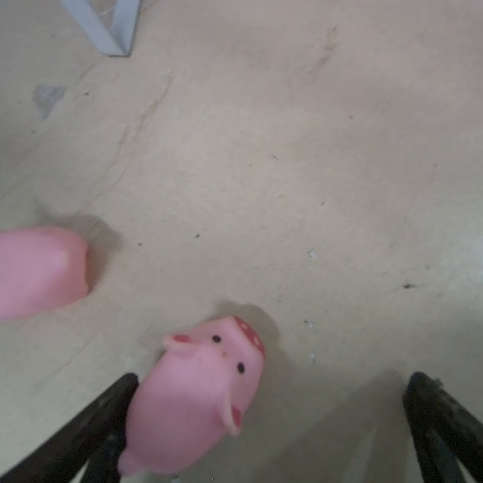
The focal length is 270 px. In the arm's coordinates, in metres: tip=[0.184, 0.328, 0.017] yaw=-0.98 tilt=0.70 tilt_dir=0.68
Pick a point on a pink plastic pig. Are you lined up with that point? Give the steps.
Pink plastic pig: at (194, 396)
Spot straight below the gripper: (272, 387)
Gap right in the image ~ -0.022 m
Gap up in the image ~ 0.004 m
Image right, in the arm's axes = (cos(yaw), sin(yaw)) = (cos(-0.98), sin(-0.98)) = (0.557, -0.830)
Image up, in the arm's axes = (-sin(yaw), cos(yaw)) = (0.830, 0.557)
Move = gap right * image right + gap up * image up = -0.022 * (0.557, -0.830) + 0.004 * (0.830, 0.557) = (-0.009, 0.020) m
Target = tip + move = (0.184, 0.328) + (-0.009, 0.020) = (0.175, 0.348) m
Distance to move = sqrt((-0.009)**2 + 0.020**2) = 0.022 m
Lined up (within 0.02 m)? 0.022 >= 0.02, so no
